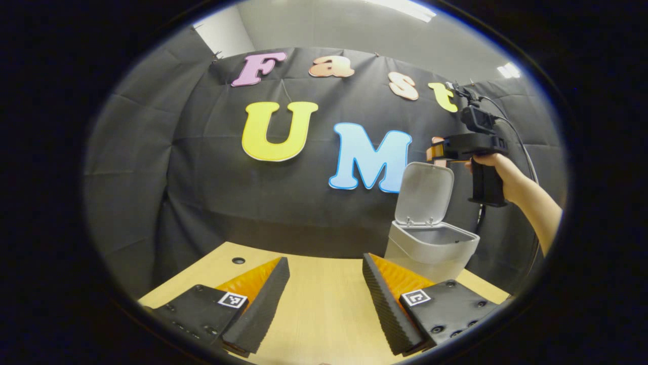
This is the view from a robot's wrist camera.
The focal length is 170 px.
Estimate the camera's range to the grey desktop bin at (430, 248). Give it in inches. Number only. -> 9.9
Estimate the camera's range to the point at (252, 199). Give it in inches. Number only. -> 26.1
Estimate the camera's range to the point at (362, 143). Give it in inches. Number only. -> 28.2
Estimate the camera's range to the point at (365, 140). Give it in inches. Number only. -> 28.2
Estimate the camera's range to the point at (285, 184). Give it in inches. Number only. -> 27.0
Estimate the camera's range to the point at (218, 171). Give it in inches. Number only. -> 24.8
